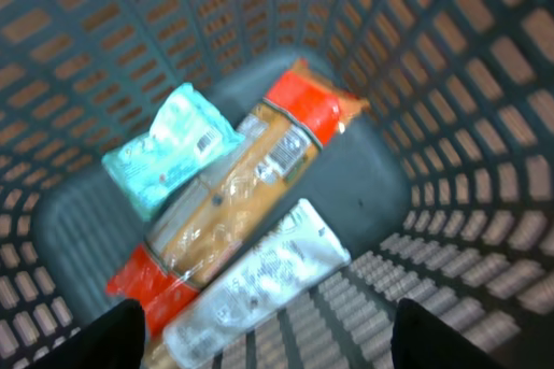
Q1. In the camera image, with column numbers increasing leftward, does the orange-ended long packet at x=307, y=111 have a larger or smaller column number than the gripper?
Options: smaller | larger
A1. smaller

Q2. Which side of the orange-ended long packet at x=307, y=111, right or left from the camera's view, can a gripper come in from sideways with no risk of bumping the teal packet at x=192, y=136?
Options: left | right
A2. right

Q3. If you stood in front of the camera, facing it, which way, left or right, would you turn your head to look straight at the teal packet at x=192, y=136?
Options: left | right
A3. right

